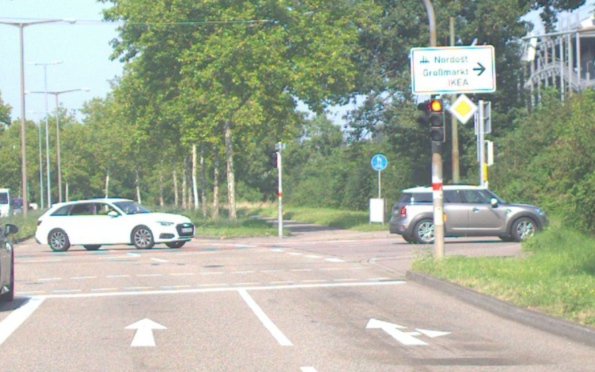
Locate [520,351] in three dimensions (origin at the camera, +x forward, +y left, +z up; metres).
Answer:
(22.98, -2.23, -1.64)

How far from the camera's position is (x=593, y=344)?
23967mm

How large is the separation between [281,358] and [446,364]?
1800 millimetres

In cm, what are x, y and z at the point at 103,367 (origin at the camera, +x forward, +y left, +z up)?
(2068, 175, -162)

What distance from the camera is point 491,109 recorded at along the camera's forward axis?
43055mm

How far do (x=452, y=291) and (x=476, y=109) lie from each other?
8.60 m

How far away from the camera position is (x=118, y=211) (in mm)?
63390

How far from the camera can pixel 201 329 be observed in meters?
26.5

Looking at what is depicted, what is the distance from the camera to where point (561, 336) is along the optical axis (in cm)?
2530

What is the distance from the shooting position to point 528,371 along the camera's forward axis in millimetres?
20301

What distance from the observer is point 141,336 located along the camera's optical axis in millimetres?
25098

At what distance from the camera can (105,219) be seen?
63.7 meters

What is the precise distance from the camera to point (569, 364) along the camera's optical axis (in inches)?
827

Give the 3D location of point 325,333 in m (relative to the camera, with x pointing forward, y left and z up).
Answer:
(26.05, -0.32, -1.66)
